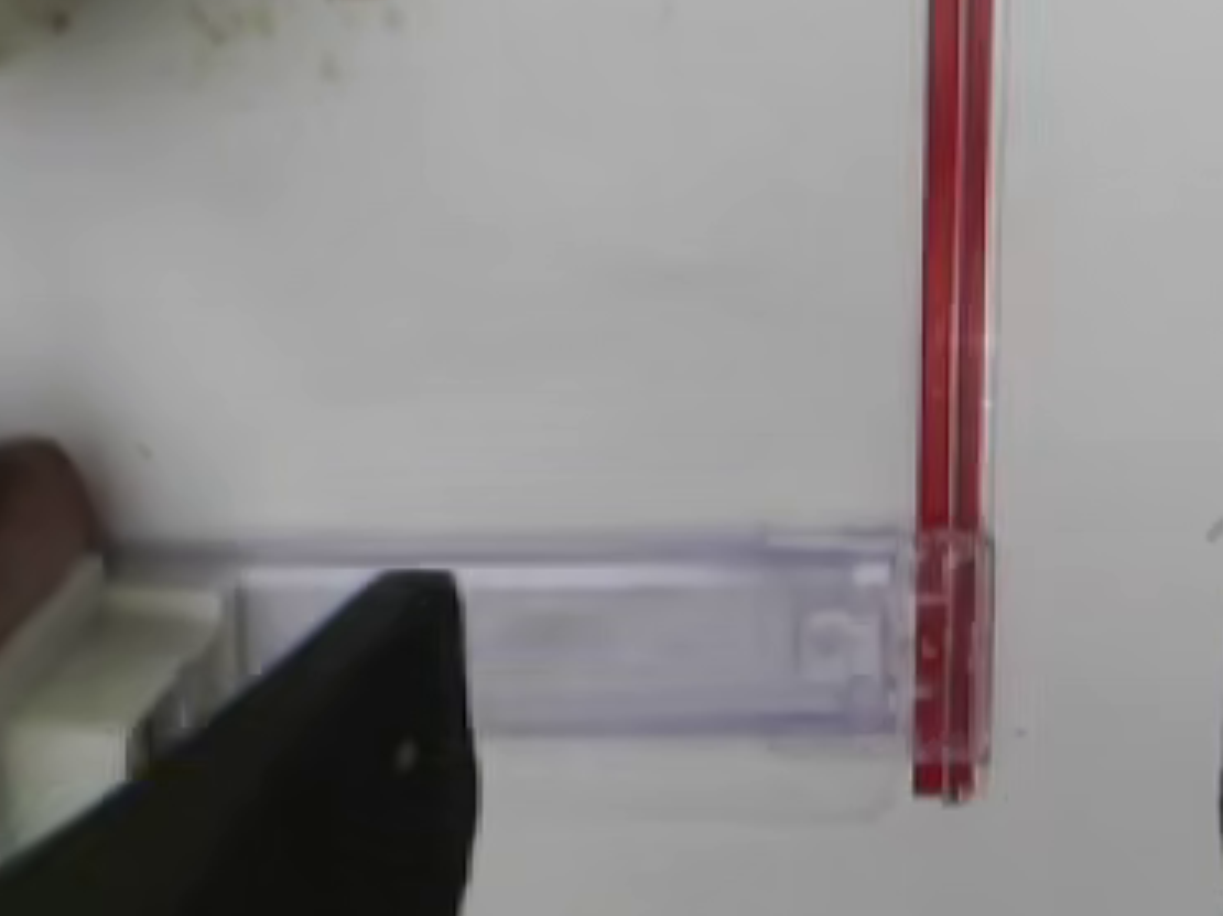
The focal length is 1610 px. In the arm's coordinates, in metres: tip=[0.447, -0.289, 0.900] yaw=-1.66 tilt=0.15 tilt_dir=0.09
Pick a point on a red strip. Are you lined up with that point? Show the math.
Red strip: at (956, 173)
Going straight down, the gripper lands at: (866, 262)
Gap right in the image ≈ 0.014 m
Gap up in the image ≈ 0.014 m
Image right, in the arm's axes = (cos(yaw), sin(yaw)) = (cos(-1.66), sin(-1.66)) = (-0.089, -0.996)
Image up, in the arm's axes = (-sin(yaw), cos(yaw)) = (0.996, -0.089)
Move = gap right × image right + gap up × image up = 0.014 × (-0.089, -0.996) + 0.014 × (0.996, -0.089) = (0.013, -0.015) m
Target = tip + move = (0.447, -0.289) + (0.013, -0.015) = (0.460, -0.304) m
Length of the move = √(0.013² + (-0.015)²) = 0.01985 m
Lined up (within 0.02 m)? 0.01985 < 0.02, so yes
